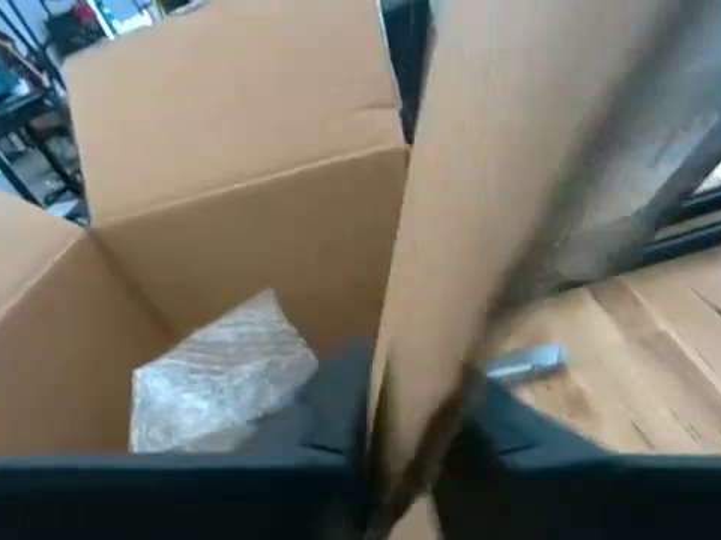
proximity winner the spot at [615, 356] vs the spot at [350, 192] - the spot at [350, 192]
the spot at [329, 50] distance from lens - 32 cm
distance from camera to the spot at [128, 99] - 35 cm
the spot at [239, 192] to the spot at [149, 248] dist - 9 cm
